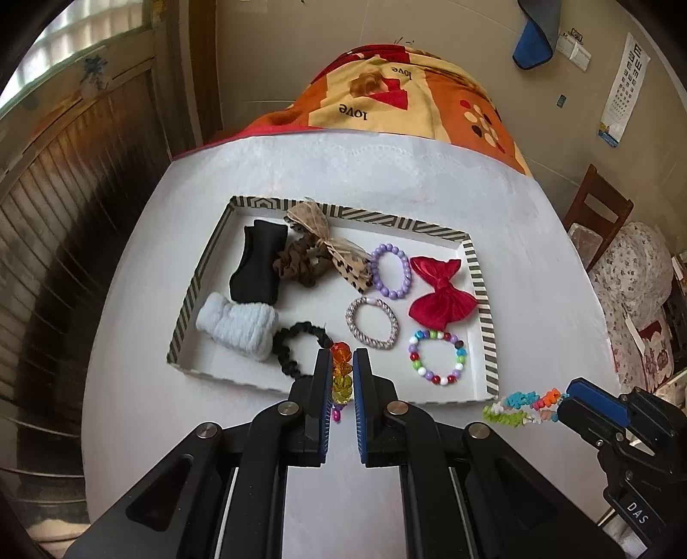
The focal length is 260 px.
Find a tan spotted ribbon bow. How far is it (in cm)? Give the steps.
Pixel: (351, 261)
Edge pixels: (295, 205), (371, 281)
Size in the image = √((371 − 295)² + (281 − 205)²) = 107 px
Real size ≈ 12.8 cm
Depth = focal length × real size / size in the image = 260 × 12.8 / 107 = 31.1 cm
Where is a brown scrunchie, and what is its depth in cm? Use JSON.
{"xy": [304, 262], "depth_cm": 28.1}
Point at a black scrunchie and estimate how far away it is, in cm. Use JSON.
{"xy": [290, 367], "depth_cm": 23.9}
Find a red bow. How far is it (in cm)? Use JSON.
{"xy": [447, 305], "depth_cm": 28.5}
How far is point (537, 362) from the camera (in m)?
0.292
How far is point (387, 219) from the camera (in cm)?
33.6
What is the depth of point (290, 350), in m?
0.259
